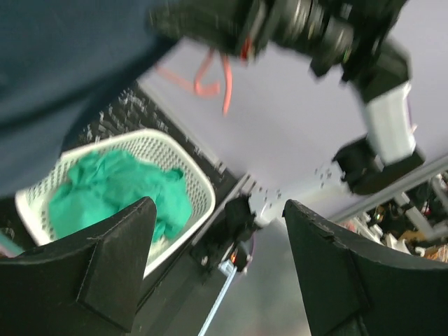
> Euclidean distance, fingertips → the navy garment seen at (89, 45)?
18.8 cm
